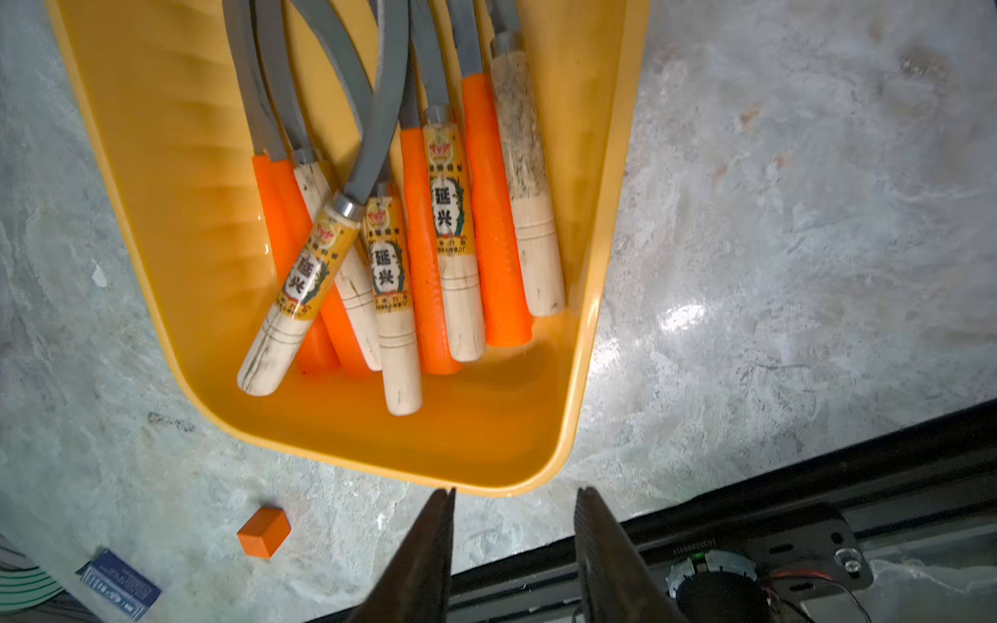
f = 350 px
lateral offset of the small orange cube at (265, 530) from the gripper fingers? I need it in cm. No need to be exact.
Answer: Something like 24 centimetres left.
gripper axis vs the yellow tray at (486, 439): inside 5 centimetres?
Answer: no
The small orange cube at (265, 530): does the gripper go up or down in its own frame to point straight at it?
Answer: It's down in the gripper's frame.
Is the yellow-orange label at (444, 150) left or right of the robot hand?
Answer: Left, I think.
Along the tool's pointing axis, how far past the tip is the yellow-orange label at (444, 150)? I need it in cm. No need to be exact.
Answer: Approximately 14 centimetres.
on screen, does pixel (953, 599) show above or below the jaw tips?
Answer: In the image, pixel (953, 599) is below the jaw tips.
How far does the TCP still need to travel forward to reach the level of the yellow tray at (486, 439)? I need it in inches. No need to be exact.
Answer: Roughly 4 inches ahead of the tips.
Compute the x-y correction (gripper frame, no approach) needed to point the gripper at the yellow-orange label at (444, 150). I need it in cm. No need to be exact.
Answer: Shift 4 centimetres left and 7 centimetres up.
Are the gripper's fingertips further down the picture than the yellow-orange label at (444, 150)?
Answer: Yes.
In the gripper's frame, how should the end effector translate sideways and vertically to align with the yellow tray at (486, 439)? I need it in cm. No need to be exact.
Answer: It's 2 centimetres left and 8 centimetres down in the gripper's frame.
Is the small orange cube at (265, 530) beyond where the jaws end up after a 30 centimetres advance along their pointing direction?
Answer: no
